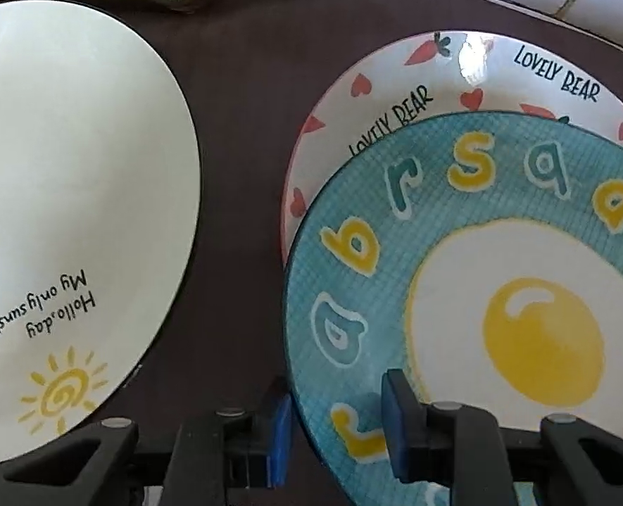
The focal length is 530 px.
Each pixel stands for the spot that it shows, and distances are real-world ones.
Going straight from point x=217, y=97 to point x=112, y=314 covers 4.0 inches.
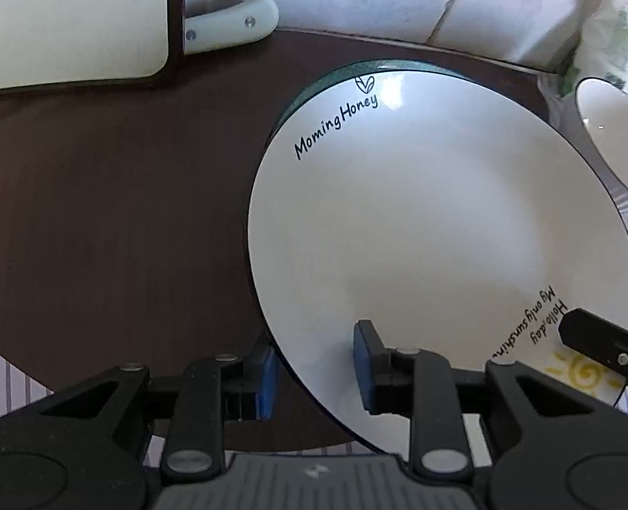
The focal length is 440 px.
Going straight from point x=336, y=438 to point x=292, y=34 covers 10.2 inches.
